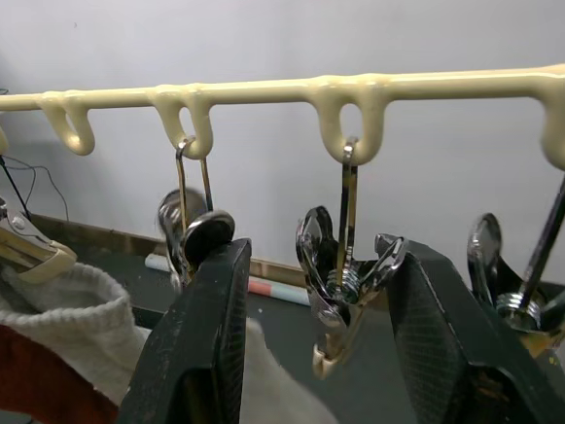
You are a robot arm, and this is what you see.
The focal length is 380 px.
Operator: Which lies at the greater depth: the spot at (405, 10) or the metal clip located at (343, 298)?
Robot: spot at (405, 10)
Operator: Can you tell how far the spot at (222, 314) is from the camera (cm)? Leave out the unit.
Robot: 6.7
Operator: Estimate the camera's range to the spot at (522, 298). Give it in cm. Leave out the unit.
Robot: 10.3
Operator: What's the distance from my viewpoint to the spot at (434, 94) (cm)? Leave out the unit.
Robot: 8.4
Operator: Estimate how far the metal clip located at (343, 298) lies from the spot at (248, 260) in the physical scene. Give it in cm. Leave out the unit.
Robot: 2.6
